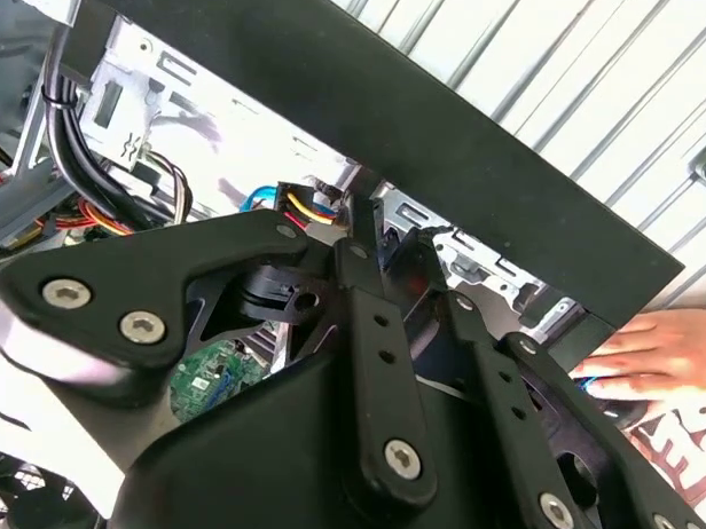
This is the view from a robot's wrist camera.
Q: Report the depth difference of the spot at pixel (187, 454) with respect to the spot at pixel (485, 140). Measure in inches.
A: -3.6 inches
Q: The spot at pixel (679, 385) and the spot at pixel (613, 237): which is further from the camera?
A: the spot at pixel (679, 385)
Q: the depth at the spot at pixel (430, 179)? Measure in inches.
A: 6.1 inches
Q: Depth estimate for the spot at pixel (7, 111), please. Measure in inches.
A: 10.6 inches
